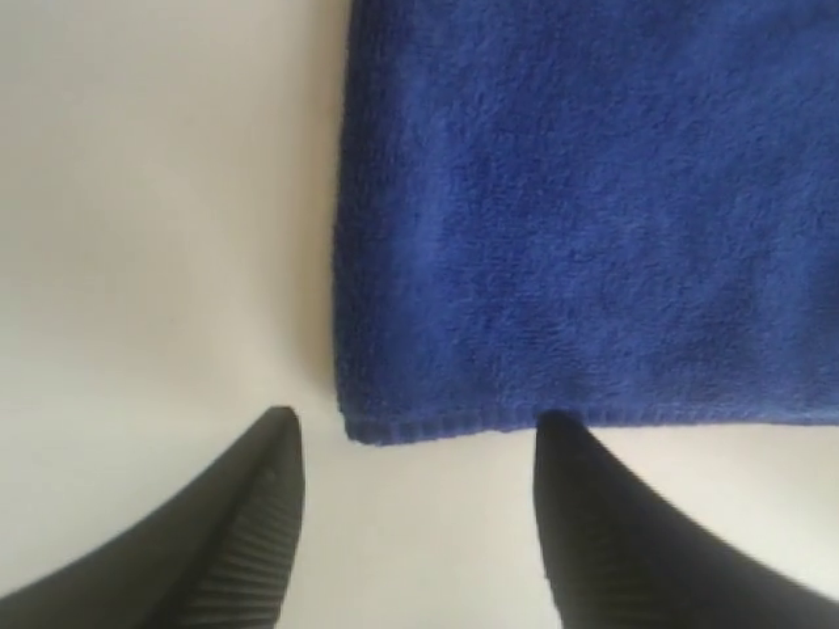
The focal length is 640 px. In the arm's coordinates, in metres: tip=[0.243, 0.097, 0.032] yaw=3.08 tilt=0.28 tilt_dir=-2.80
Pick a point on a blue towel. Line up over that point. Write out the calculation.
Blue towel: pixel (586, 228)
Going straight down, the gripper lands at: (383, 398)
Error right in the picture ≈ 0.050 m
Error up in the picture ≈ 0.037 m
Picture right, in the arm's axes = (cos(yaw), sin(yaw)) = (cos(3.08), sin(3.08)) = (-0.998, 0.062)
Picture up, in the arm's axes = (-sin(yaw), cos(yaw)) = (-0.062, -0.998)
Move = error right × picture right + error up × picture up = 0.050 × (-0.998, 0.062) + 0.037 × (-0.062, -0.998) = (-0.052, -0.034) m
New position = tip + move = (0.243, 0.097) + (-0.052, -0.034) = (0.191, 0.063) m
Length of the move = √((-0.052)² + (-0.034)²) = 0.062 m
Lined up already (within 0.02 m)? 0.062 ≥ 0.02, so no
